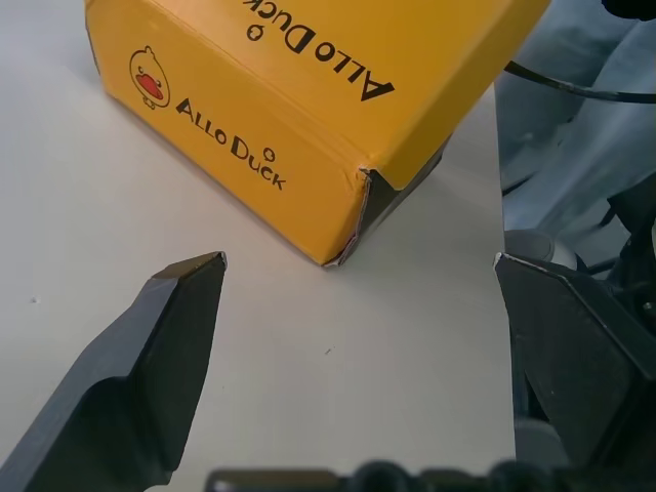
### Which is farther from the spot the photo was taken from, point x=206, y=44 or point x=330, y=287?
Point x=330, y=287

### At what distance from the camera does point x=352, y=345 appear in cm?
18.8cm

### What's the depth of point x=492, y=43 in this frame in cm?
17.2cm

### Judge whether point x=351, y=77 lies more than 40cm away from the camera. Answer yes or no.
No

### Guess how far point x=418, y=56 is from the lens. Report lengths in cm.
16.7cm

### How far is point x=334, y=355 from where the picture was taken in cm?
18.2cm

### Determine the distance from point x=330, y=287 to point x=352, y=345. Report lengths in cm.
3.1cm

